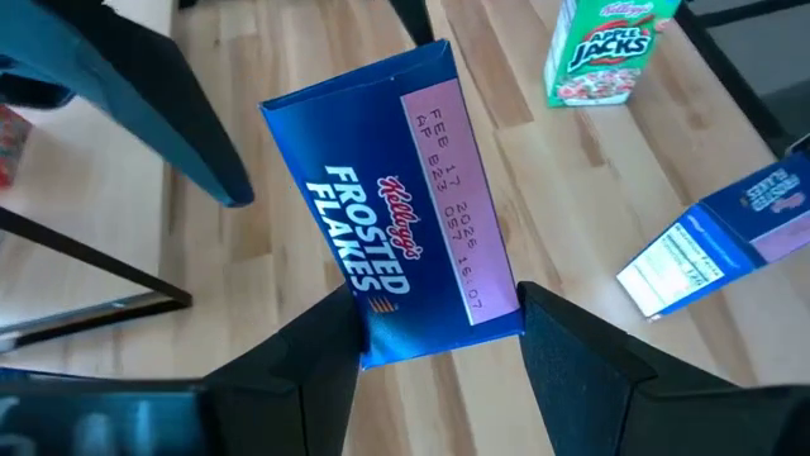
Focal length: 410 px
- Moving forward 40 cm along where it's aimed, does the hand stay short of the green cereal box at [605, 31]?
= no
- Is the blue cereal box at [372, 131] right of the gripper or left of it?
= left
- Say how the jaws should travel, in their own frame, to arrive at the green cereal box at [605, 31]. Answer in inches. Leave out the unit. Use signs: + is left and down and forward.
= (-5.6, -3.7, 10.0)
